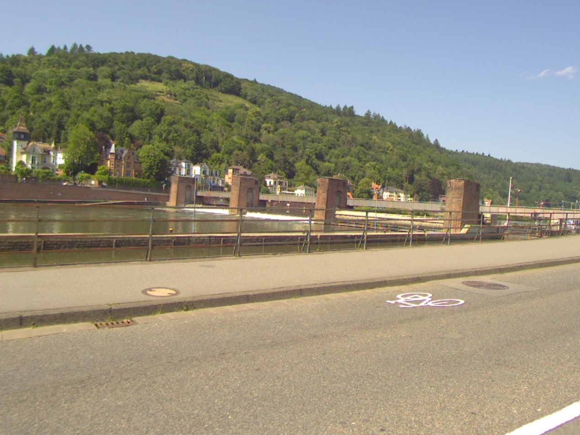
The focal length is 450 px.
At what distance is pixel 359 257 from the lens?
10394 mm

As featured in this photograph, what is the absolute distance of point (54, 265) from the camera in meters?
7.48

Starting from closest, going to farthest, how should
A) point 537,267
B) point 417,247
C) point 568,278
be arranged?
1. point 568,278
2. point 537,267
3. point 417,247

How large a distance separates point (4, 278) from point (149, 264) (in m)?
2.37

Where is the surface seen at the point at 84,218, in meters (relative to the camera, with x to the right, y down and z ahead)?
(-3.69, 0.01, 7.90)

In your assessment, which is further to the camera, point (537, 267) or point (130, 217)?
point (537, 267)

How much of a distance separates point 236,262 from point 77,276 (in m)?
2.92

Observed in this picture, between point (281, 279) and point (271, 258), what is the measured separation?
1944mm

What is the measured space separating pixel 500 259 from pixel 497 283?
9.24 ft

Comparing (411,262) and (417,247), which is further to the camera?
(417,247)

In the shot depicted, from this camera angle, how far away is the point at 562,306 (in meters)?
7.11

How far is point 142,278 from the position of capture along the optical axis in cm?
710

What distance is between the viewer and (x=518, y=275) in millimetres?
10228

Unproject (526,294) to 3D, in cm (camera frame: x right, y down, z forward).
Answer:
(403, 127, 791)

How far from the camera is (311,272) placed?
8447 millimetres

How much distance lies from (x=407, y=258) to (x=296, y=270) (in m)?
3.43

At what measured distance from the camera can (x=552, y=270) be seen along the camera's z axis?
11.0 metres

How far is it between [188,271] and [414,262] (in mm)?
5132

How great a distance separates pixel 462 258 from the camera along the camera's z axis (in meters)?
11.4

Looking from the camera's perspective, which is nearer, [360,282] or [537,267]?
[360,282]

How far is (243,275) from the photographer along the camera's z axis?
7701 millimetres

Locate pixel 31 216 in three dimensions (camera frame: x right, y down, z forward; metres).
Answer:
(-4.38, -0.01, 7.43)

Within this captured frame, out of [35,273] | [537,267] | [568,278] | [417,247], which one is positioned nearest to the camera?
[35,273]
